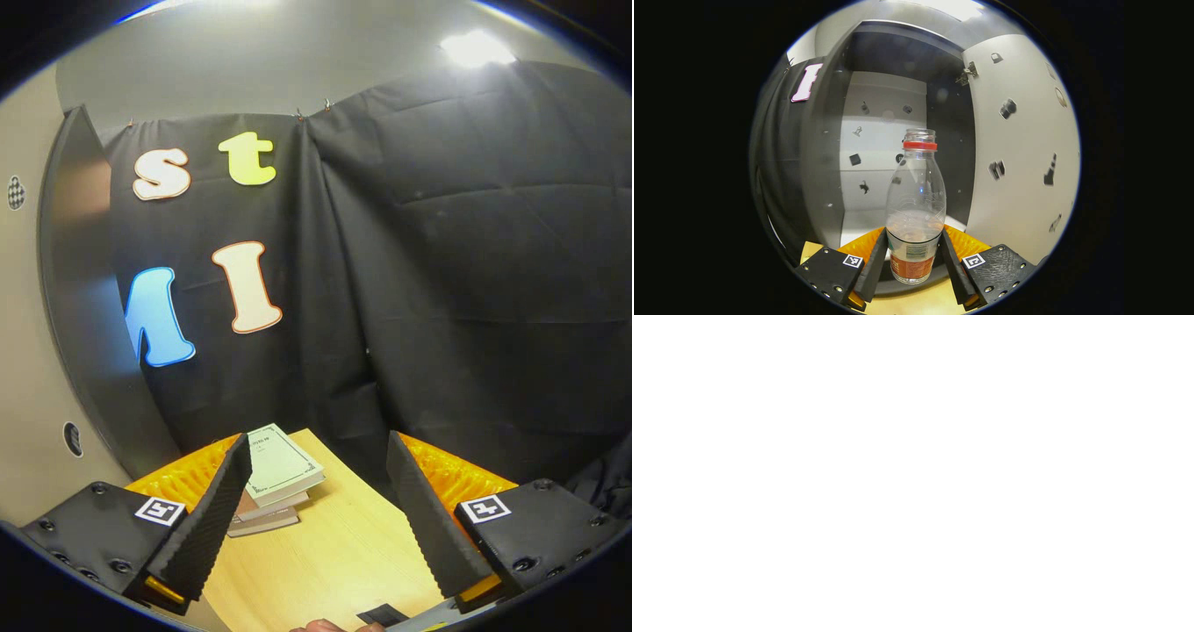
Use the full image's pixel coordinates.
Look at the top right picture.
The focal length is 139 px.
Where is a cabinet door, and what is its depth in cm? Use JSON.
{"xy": [1018, 144], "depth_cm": 20.9}
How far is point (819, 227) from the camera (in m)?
0.166
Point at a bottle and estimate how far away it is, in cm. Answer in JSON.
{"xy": [916, 205], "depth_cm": 10.5}
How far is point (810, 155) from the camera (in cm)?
17.6
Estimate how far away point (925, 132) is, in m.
0.111
